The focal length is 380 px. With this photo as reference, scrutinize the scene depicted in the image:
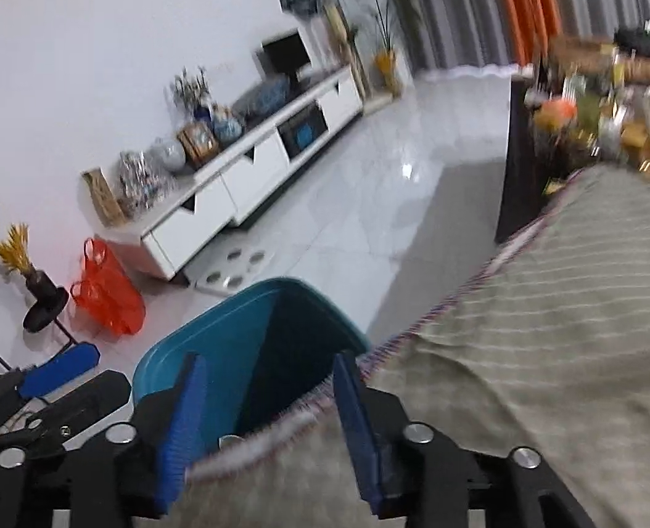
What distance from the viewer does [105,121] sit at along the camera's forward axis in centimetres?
145.4

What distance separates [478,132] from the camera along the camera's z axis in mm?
2005

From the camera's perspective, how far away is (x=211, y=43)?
1.902 meters

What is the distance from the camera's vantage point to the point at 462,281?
120.7cm

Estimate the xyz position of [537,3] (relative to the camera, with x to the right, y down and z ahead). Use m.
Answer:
(1.857, -2.096, 2.195)

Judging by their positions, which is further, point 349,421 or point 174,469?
point 349,421

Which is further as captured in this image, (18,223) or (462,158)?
(462,158)

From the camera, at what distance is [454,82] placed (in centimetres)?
283.6

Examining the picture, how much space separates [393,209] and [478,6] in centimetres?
239.4

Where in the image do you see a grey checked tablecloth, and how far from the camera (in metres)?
(580, 334), 0.169 metres

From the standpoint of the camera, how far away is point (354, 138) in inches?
95.34

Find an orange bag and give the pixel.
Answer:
(104, 297)

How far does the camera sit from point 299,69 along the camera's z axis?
2460 millimetres

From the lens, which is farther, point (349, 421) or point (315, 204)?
point (315, 204)

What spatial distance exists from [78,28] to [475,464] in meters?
1.991

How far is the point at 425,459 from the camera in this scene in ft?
0.221

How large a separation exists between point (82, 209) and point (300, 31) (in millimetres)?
2147

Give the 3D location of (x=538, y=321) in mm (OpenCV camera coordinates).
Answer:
(119, 31, 184)

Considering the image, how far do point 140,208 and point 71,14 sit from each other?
41.27 inches

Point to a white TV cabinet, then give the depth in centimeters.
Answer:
(258, 174), 186.7 centimeters
